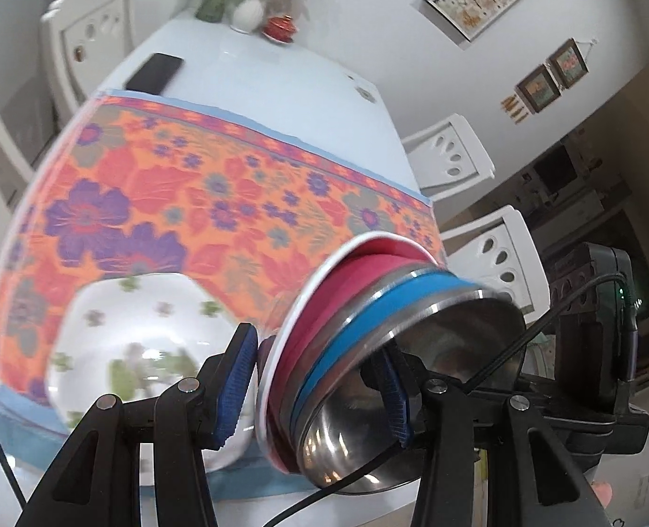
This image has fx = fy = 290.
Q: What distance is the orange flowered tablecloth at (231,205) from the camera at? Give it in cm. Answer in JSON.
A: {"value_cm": 37.1}
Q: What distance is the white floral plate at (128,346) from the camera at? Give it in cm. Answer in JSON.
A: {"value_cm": 21.3}
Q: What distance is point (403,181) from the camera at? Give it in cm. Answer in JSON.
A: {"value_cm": 69.8}
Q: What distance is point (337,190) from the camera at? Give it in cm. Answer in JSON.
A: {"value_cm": 51.1}
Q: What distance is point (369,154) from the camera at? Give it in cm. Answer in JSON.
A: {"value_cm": 66.0}
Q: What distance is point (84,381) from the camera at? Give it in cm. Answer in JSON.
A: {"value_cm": 16.8}
